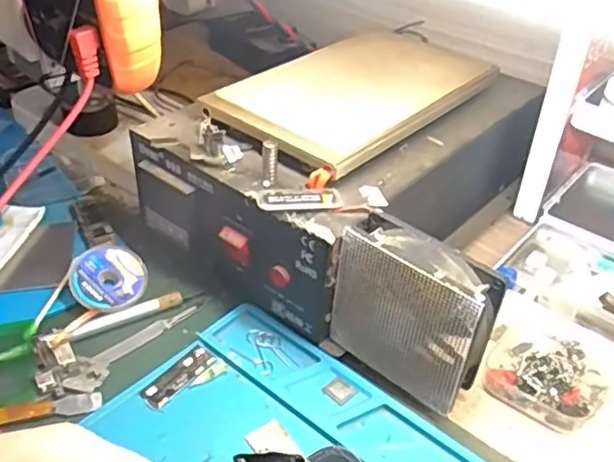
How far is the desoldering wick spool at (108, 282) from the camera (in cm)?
40.5
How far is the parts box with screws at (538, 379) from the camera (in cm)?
36.2
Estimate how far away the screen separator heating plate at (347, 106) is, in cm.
43.7
